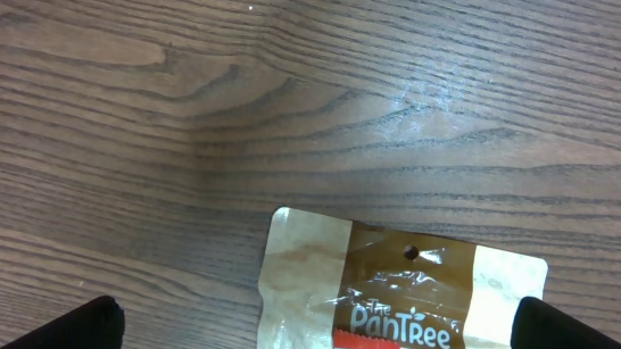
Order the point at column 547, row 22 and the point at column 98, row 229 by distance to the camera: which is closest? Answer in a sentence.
That's the point at column 547, row 22.
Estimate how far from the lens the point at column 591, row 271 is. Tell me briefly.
Close to 201 mm.
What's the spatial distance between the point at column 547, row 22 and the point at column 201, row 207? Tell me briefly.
About 201 mm, straight-line.
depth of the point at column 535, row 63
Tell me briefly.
Estimated at 184 mm.
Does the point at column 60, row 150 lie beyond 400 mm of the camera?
No
